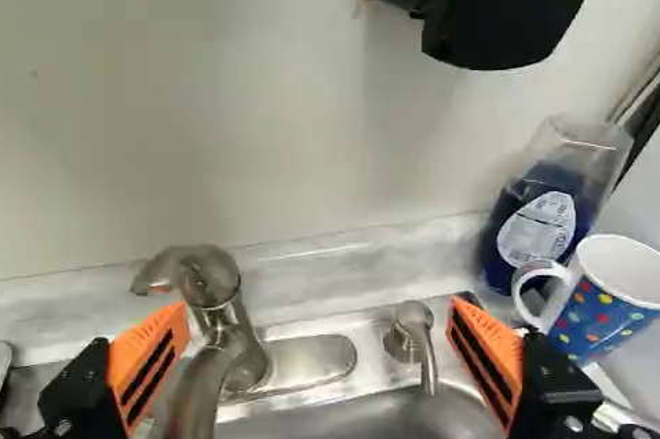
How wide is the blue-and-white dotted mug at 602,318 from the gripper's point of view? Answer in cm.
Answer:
Something like 9 cm.
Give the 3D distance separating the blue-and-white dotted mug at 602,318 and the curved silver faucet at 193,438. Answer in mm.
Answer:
Roughly 354 mm in a straight line.
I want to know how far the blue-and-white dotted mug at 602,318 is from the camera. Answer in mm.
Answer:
Looks like 298 mm.
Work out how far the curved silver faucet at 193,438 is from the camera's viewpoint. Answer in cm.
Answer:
It's roughly 15 cm from the lens.
